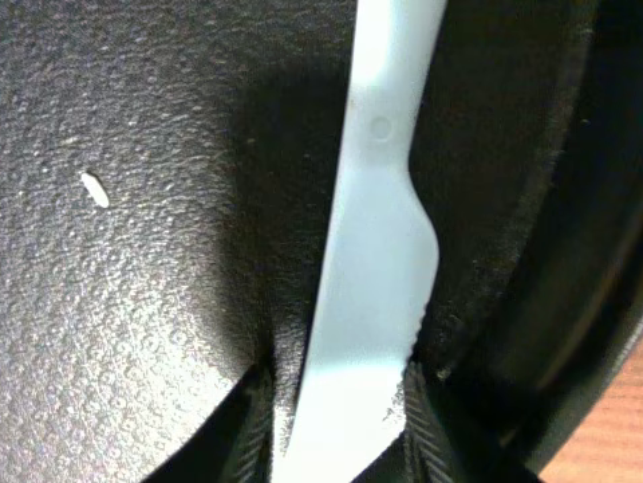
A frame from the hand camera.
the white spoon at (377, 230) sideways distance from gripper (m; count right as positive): 0.007
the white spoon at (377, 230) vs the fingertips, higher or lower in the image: higher
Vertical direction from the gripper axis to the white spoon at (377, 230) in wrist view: up
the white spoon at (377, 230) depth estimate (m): 0.086
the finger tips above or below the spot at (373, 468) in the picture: above
